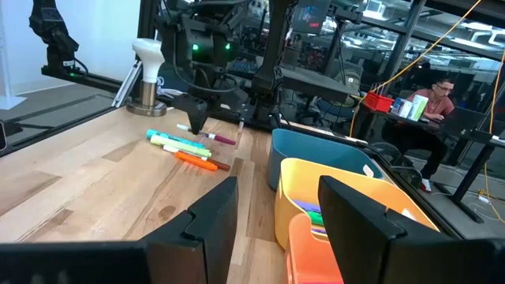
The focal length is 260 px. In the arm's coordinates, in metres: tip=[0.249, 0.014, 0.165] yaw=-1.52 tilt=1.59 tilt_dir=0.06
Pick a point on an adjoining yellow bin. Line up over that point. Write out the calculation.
Adjoining yellow bin: pixel (302, 172)
Spot straight below the gripper: below the picture
Error right in the picture ≈ 0.095 m
Error up in the picture ≈ 0.278 m
Picture right, in the arm's axes = (cos(yaw), sin(yaw)) = (cos(-1.52), sin(-1.52)) = (0.051, -0.999)
Picture up, in the arm's axes = (-sin(yaw), cos(yaw)) = (0.999, 0.051)
Move = error right · picture right + error up · picture up = 0.095 · (0.051, -0.999) + 0.278 · (0.999, 0.051) = (0.283, -0.081) m
Target = tip + move = (0.249, 0.014) + (0.283, -0.081) = (0.532, -0.067) m
Distance to move = √(0.283² + (-0.081)²) = 0.294 m
Lined up before the move (within 0.02 m)? 0.294 ≥ 0.02, so no
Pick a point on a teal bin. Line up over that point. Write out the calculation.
Teal bin: pixel (309, 148)
Spot straight below the gripper: below the picture
Error right in the picture ≈ 0.127 m
Error up in the picture ≈ 0.384 m
Picture right, in the arm's axes = (cos(yaw), sin(yaw)) = (cos(-1.52), sin(-1.52)) = (0.051, -0.999)
Picture up, in the arm's axes = (-sin(yaw), cos(yaw)) = (0.999, 0.051)
Move = error right · picture right + error up · picture up = 0.127 · (0.051, -0.999) + 0.384 · (0.999, 0.051) = (0.390, -0.107) m
Target = tip + move = (0.249, 0.014) + (0.390, -0.107) = (0.639, -0.093) m
Distance to move = √(0.390² + (-0.107)²) = 0.404 m
Lined up before the move (within 0.02 m)? 0.404 ≥ 0.02, so no
